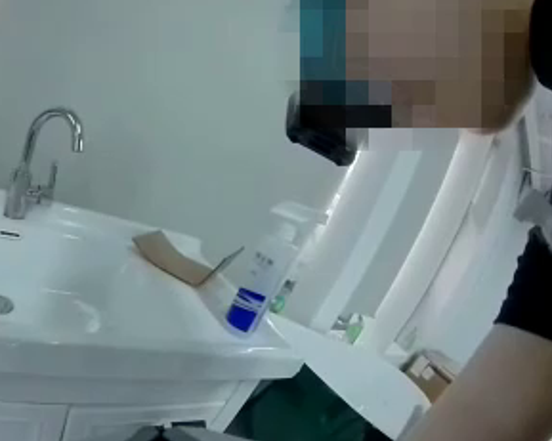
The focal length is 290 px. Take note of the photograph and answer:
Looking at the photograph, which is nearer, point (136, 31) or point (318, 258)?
point (136, 31)

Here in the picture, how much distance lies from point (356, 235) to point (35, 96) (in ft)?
4.54

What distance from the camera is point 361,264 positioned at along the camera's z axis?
1.54 meters

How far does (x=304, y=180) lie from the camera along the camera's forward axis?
1344 mm

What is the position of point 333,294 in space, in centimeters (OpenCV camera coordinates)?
(29.6, 35.8, 147.6)

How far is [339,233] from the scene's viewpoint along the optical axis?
1502 millimetres

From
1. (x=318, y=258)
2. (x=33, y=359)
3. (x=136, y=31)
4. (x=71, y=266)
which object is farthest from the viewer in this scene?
(x=318, y=258)

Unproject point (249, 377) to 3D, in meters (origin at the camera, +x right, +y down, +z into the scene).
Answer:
(-0.028, 0.243, 0.416)

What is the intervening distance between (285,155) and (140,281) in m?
0.86

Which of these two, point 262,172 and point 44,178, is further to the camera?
point 262,172

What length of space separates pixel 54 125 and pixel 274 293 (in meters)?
0.73

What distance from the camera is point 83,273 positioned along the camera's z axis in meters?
0.48

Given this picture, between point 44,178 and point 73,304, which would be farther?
point 44,178

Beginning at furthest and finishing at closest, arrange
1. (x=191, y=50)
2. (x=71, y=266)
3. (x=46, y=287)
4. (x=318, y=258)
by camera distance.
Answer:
(x=318, y=258)
(x=191, y=50)
(x=71, y=266)
(x=46, y=287)

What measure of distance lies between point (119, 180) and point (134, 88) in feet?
0.93

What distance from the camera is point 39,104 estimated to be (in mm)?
604

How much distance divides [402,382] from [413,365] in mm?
1448

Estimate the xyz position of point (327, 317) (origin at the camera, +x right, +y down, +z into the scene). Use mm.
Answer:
(289, 494, 1527)

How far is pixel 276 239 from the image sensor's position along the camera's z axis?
1.600 feet

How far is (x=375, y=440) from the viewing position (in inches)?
27.47

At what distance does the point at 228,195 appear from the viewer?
110.5cm

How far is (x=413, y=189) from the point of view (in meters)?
1.94

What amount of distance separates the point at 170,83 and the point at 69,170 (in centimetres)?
41.1
